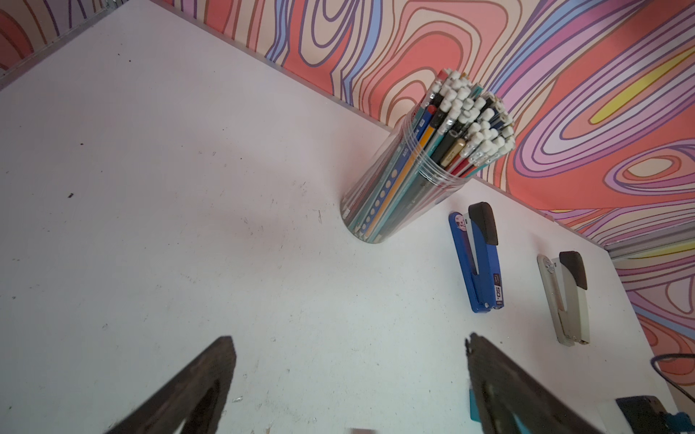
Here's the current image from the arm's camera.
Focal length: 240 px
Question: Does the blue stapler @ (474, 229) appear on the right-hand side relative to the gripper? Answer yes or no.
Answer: Yes.

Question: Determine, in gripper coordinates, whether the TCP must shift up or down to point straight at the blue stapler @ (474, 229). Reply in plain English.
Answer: To aim directly at the blue stapler @ (474, 229), the end effector must shift, in its own frame, down.

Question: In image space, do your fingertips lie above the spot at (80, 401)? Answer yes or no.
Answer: Yes.

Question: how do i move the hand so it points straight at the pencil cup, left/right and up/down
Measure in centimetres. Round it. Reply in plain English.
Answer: Shift 5 centimeters to the right and 1 centimeter up.

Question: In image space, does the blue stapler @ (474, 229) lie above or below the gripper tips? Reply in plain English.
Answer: In the frame, the blue stapler @ (474, 229) is above the gripper tips.

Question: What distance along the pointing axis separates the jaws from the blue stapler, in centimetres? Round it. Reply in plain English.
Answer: The blue stapler is 26 centimeters ahead.

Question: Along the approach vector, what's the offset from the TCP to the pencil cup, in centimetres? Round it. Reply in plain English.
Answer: I'd say 15 centimeters.

